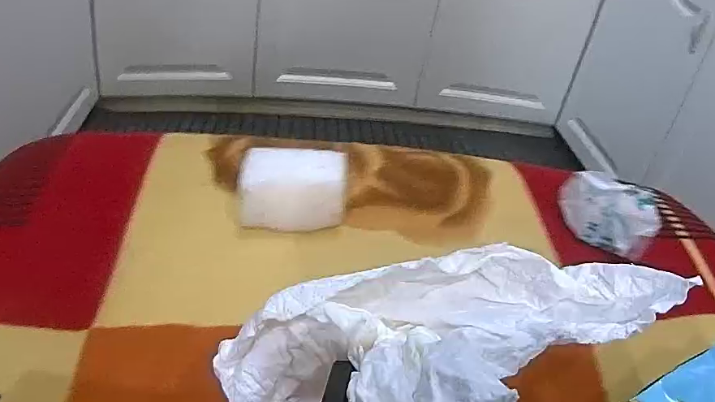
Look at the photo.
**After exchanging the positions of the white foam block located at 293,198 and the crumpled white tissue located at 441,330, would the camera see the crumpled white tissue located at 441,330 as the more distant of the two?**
Yes

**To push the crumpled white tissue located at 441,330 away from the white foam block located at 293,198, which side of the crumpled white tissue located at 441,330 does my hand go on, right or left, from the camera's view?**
Left

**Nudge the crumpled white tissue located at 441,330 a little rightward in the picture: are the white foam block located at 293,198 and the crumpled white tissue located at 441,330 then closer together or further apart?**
Further apart

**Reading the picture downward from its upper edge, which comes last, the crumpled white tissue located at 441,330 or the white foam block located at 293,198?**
The crumpled white tissue

